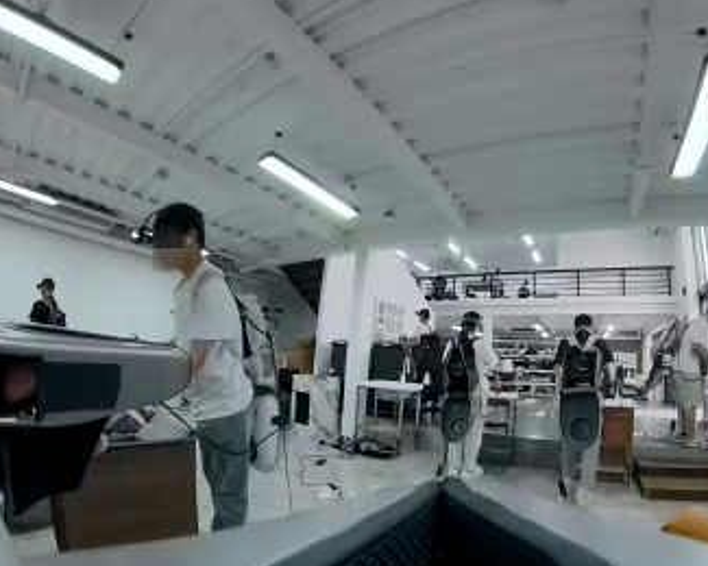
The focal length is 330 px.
### Estimate depth: the spot at pixel [652, 188]. In centimetres, please. Answer in JSON.
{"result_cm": 226}

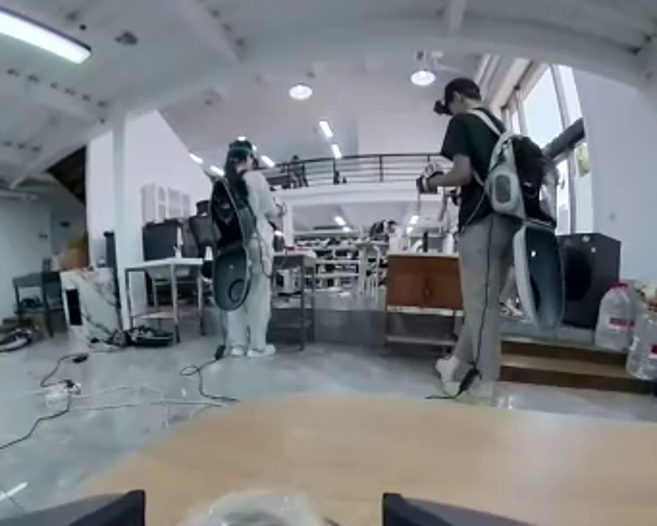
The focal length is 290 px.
### Estimate depth: the spot at pixel [168, 301]. In centimetres, please. Answer in JSON.
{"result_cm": 291}

